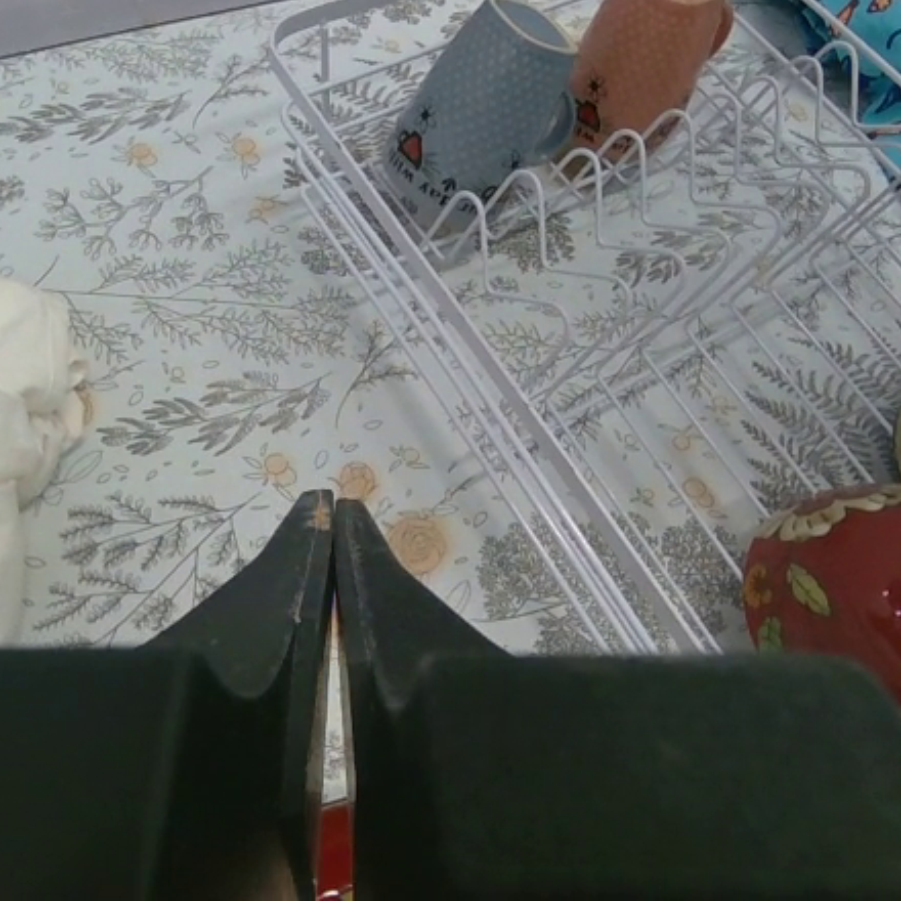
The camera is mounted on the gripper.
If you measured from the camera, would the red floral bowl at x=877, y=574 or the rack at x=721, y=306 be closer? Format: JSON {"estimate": "red floral bowl"}
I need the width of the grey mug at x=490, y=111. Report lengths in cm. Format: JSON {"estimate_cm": 6.4}
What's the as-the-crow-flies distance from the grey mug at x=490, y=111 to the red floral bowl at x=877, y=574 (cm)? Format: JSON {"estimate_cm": 24.4}
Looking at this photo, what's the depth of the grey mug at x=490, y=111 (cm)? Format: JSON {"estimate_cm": 36.0}
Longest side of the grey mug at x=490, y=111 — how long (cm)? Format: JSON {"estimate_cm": 10.4}
